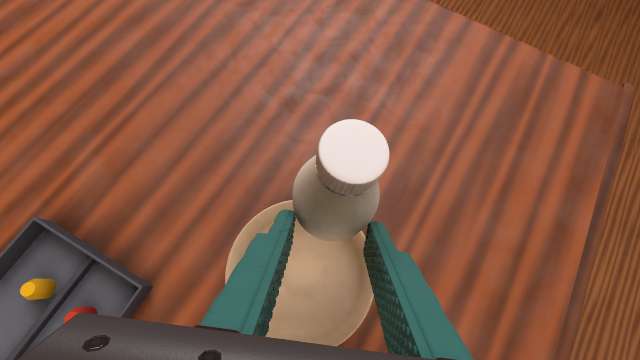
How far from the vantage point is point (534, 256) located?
0.32m

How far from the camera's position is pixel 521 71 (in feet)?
1.30

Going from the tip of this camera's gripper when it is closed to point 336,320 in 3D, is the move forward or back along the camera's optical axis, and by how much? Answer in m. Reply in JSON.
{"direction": "forward", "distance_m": 0.070}

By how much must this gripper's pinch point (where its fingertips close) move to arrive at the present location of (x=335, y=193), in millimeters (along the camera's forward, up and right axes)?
(-61, 29, 1)

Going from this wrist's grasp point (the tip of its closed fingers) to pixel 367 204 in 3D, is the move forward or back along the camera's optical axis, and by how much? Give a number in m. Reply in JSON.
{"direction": "back", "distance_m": 0.042}

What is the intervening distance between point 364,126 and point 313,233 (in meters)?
0.09

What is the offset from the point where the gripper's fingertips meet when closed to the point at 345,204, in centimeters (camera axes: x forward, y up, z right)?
(-5.2, 2.3, 0.6)

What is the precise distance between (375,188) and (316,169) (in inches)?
1.38

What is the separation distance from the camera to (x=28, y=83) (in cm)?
35.9

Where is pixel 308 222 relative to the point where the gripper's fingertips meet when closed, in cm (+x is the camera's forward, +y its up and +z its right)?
(-2.3, 1.0, -1.4)

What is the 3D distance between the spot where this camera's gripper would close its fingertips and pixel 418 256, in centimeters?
15.3

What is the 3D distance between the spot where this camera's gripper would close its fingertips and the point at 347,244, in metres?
0.10

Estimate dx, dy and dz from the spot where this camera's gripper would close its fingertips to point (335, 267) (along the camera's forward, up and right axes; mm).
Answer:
(94, -51, 9)

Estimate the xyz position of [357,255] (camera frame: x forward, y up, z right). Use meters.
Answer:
(0.290, -0.072, 0.036)

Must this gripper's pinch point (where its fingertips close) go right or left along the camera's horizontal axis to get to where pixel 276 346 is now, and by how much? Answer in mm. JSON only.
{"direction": "left", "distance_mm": 17}

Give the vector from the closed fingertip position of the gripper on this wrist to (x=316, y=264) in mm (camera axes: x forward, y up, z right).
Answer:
(97, -49, -10)

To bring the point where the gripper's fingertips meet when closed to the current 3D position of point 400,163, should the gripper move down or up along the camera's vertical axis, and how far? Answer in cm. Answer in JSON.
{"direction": "up", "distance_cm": 5.4}

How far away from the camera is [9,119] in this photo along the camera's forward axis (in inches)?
13.51

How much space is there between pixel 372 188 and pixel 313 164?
33 millimetres

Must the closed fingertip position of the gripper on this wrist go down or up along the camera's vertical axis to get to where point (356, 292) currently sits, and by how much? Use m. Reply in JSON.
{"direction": "down", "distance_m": 0.069}
